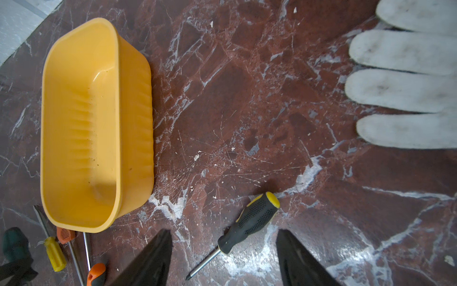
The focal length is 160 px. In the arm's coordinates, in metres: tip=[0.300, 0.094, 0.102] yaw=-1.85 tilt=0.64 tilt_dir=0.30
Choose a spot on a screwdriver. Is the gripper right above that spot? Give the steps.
Screwdriver: at (256, 216)
Spot straight below the gripper: (251, 200)
Error right in the image ≈ 0.006 m
Error up in the image ≈ -0.012 m
Image right, in the arm's axes = (cos(yaw), sin(yaw)) = (cos(-1.85), sin(-1.85)) = (-0.276, -0.961)
Image up, in the arm's axes = (-sin(yaw), cos(yaw)) = (0.961, -0.276)
Move = error right × image right + error up × image up = 0.006 × (-0.276, -0.961) + (-0.012) × (0.961, -0.276) = (-0.013, -0.002) m
Target = tip + move = (0.300, 0.094) + (-0.013, -0.002) = (0.287, 0.092) m
Length of the move = √((-0.013)² + (-0.002)²) = 0.013 m
Lined up (within 0.02 m)? 0.013 < 0.02, so yes
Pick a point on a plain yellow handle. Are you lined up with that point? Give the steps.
Plain yellow handle: at (54, 252)
Spot straight below the gripper: (251, 200)
Error right in the image ≈ -0.378 m
Error up in the image ≈ -0.133 m
Image right, in the arm's axes = (cos(yaw), sin(yaw)) = (cos(-1.85), sin(-1.85)) = (-0.276, -0.961)
Image up, in the arm's axes = (-sin(yaw), cos(yaw)) = (0.961, -0.276)
Move = error right × image right + error up × image up = -0.378 × (-0.276, -0.961) + (-0.133) × (0.961, -0.276) = (-0.023, 0.400) m
Target = tip + move = (0.300, 0.094) + (-0.023, 0.400) = (0.277, 0.494) m
Length of the move = √((-0.023)² + 0.400²) = 0.401 m
Lined up (within 0.02 m)? 0.401 ≥ 0.02, so no
